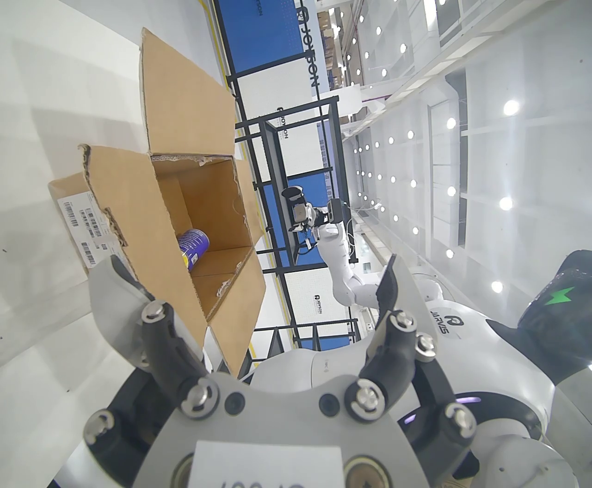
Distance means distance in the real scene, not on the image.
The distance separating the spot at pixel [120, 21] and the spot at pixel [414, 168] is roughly 224.5 inches.
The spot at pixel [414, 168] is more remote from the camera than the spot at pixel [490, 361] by 187.6 inches.
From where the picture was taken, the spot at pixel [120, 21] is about 46.8 inches away.
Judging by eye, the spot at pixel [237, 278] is 17.1 inches from the camera.
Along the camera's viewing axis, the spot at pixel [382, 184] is 238.1 inches out.
